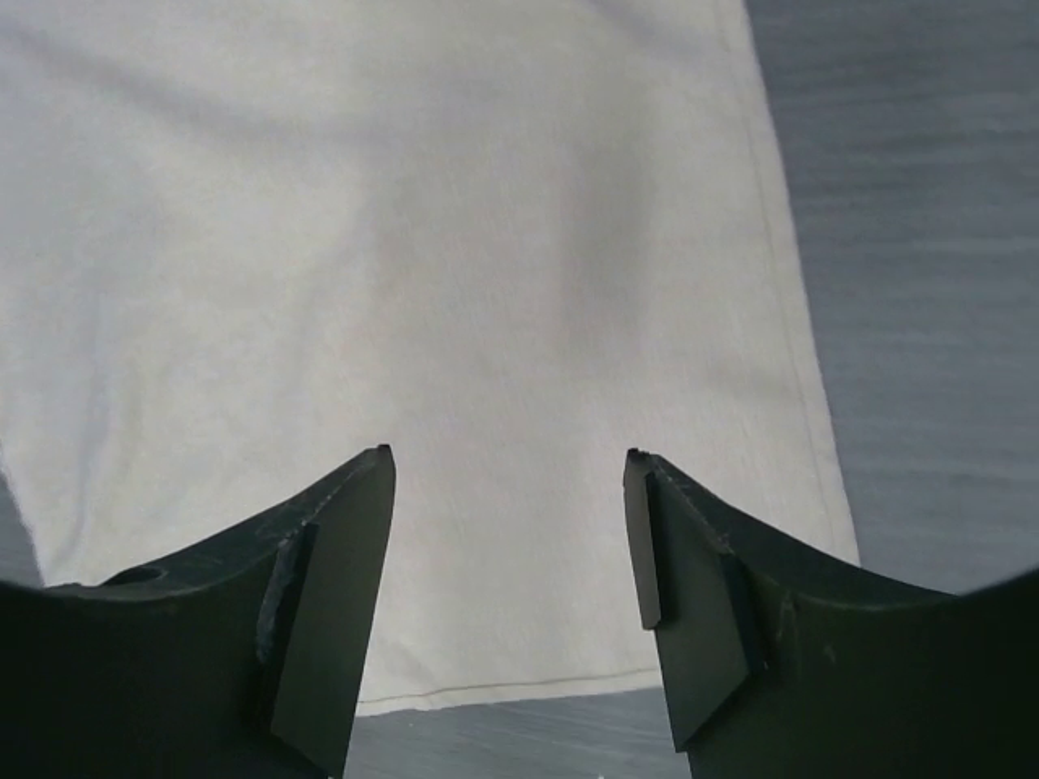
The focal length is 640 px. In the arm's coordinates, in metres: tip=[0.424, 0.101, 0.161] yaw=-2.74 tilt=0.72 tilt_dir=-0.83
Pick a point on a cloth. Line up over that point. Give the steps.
Cloth: at (478, 236)
Where the gripper would land: (606, 367)
Error right in the picture ~ -0.059 m
Error up in the picture ~ 0.058 m
Picture right, in the arm's axes = (cos(yaw), sin(yaw)) = (cos(-2.74), sin(-2.74)) = (-0.920, -0.391)
Picture up, in the arm's axes = (-sin(yaw), cos(yaw)) = (0.391, -0.920)
Move = error right * picture right + error up * picture up = -0.059 * (-0.920, -0.391) + 0.058 * (0.391, -0.920) = (0.077, -0.030) m
New position = tip + move = (0.424, 0.101) + (0.077, -0.030) = (0.501, 0.071) m
Distance to move = sqrt(0.077**2 + (-0.030)**2) = 0.083 m
Lined up to begin with (within 0.02 m)? 0.083 >= 0.02, so no
